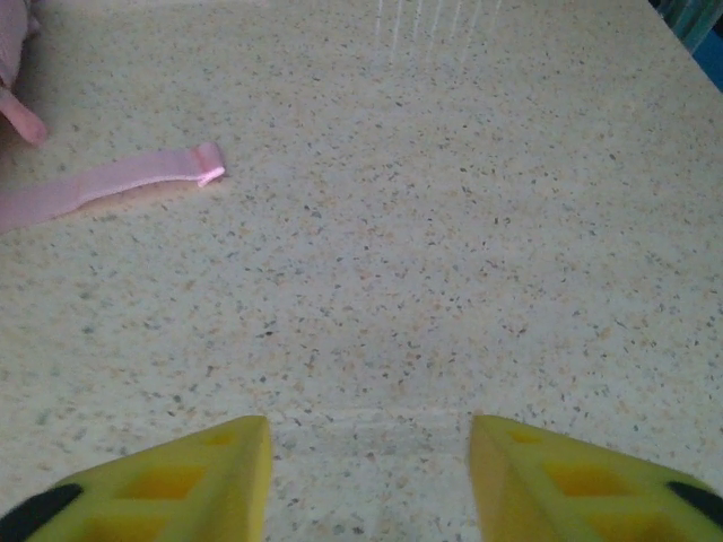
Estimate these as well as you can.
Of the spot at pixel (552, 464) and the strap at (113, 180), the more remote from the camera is the strap at (113, 180).
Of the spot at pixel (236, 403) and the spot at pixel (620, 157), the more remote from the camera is the spot at pixel (620, 157).
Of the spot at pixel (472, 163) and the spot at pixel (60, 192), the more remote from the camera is the spot at pixel (472, 163).
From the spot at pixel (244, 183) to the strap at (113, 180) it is 6.4 cm.
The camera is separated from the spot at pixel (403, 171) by 24.9 cm.
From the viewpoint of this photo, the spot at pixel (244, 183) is 23.4 cm away.
